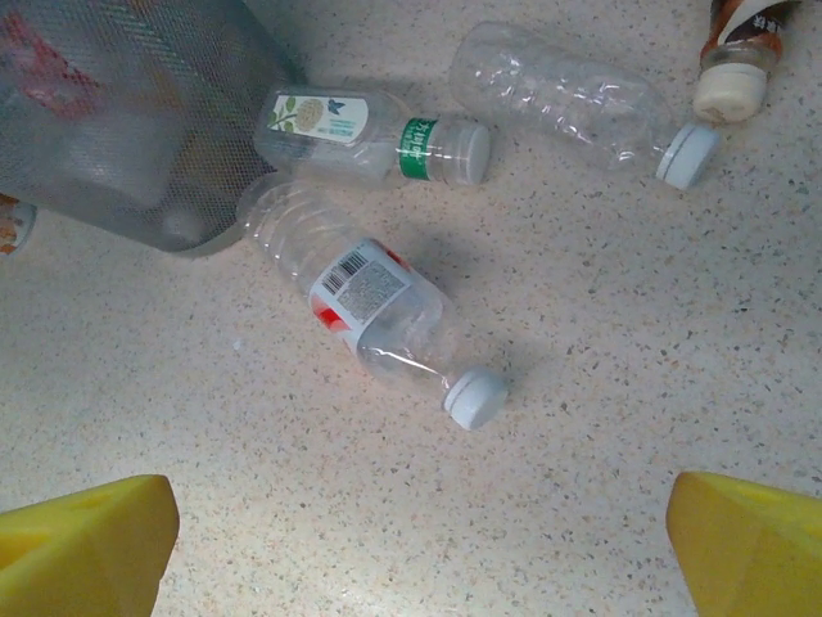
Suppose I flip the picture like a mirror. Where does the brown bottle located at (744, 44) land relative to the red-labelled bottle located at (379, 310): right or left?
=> left
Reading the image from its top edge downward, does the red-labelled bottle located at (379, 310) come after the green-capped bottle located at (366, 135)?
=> yes
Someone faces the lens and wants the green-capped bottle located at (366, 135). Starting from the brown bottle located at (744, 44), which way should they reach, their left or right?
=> right
